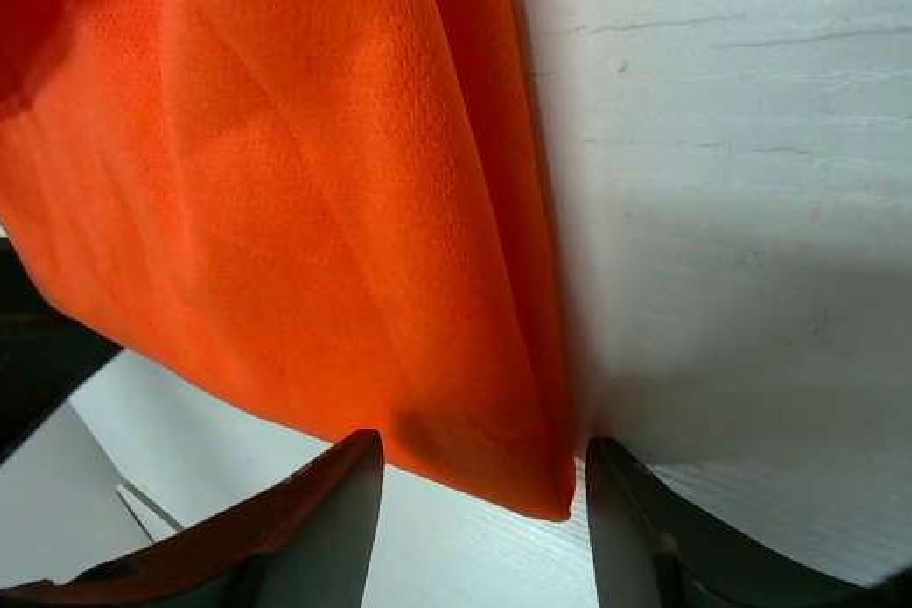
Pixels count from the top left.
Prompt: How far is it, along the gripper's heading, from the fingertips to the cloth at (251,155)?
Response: Along where the gripper points, the separation between its tips and the cloth at (251,155) is 2.9 cm.

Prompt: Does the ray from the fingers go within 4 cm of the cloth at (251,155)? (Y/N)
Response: N.

